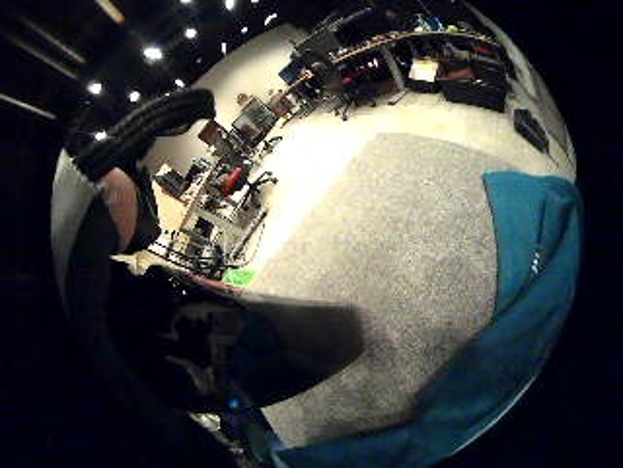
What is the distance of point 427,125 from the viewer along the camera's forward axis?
0.766 meters

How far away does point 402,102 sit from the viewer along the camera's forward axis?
3.363 ft
